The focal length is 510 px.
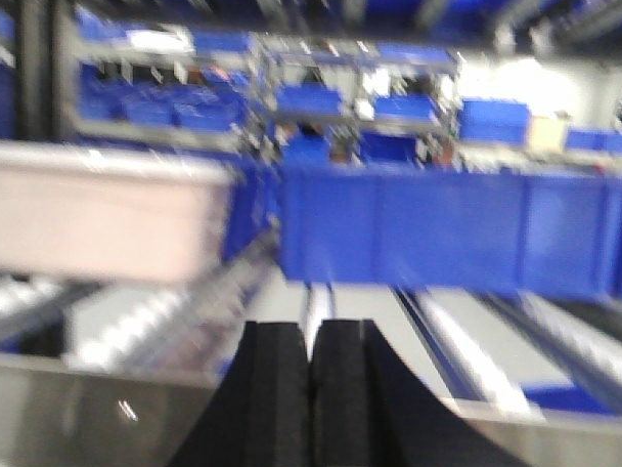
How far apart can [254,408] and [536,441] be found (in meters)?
0.28

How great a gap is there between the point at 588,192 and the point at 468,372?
34.3cm

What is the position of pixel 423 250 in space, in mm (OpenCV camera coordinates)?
(149, 22, 678)

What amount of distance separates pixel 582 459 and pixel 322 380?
0.921ft

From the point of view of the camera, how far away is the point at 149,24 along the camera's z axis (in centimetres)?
101.1

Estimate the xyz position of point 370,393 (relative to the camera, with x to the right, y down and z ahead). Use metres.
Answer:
(0.011, 0.029, 0.094)

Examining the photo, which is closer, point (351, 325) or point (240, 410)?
point (240, 410)

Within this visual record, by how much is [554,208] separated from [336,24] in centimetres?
58.2

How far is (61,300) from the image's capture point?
1.883ft

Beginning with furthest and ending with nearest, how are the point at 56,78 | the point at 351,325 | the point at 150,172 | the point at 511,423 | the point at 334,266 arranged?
1. the point at 56,78
2. the point at 334,266
3. the point at 150,172
4. the point at 511,423
5. the point at 351,325

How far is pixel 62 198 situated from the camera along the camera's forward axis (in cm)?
55.9

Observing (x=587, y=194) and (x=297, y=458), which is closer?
(x=297, y=458)

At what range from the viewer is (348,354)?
10.3 cm

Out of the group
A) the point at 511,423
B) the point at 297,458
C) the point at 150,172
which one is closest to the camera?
the point at 297,458

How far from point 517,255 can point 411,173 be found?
0.575ft

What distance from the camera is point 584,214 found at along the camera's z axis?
0.67 m

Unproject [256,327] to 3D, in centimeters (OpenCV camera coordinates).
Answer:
(-1.2, 2.1, 11.4)

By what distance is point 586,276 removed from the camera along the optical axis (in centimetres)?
68.3

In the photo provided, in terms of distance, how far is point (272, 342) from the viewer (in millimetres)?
107

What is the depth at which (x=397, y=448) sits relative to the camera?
74 millimetres

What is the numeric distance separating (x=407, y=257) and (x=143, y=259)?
0.34 m

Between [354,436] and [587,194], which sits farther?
[587,194]

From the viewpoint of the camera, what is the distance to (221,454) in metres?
0.08
